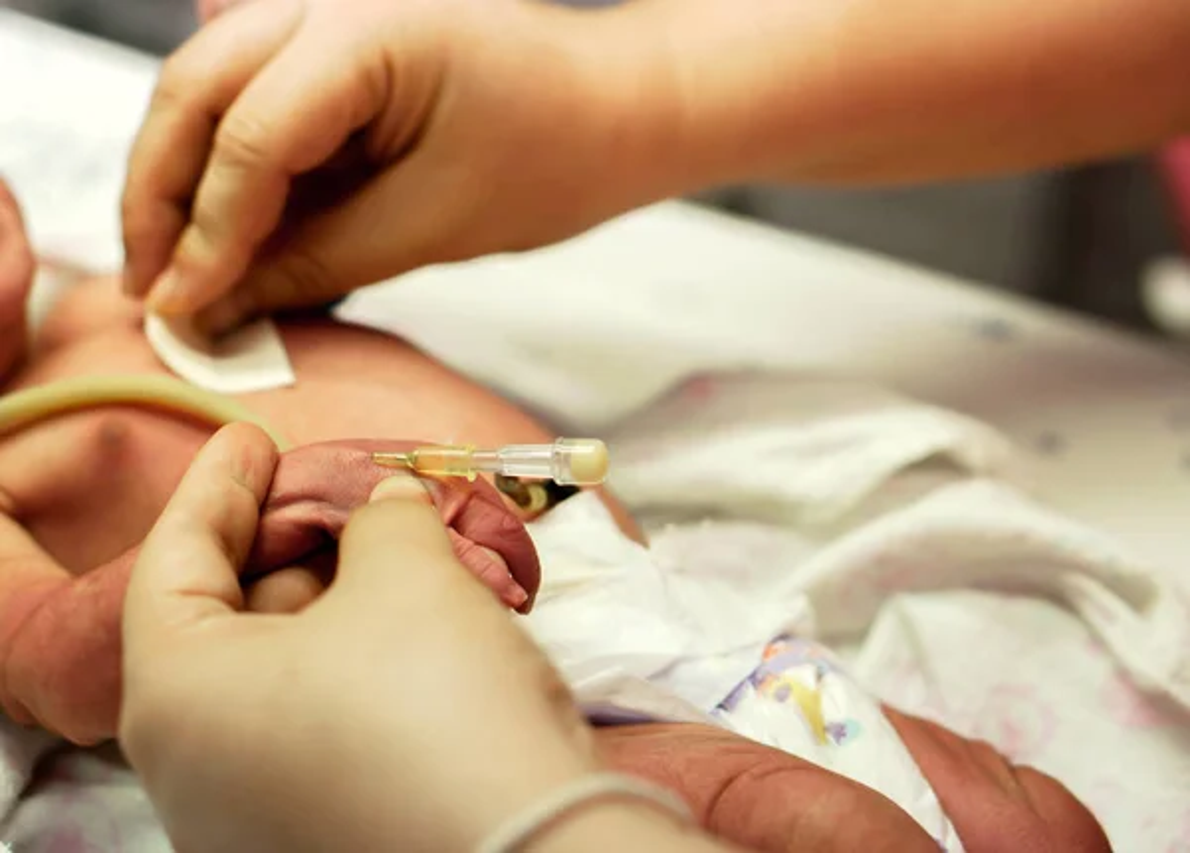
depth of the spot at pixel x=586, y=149 19.4 inches.
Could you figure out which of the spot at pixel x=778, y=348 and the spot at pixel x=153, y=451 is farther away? The spot at pixel x=778, y=348.
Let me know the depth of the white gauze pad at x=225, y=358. 18.4 inches.
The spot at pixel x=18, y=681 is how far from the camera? 15.3 inches.
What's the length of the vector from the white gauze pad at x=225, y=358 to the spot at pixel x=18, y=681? 4.1 inches.
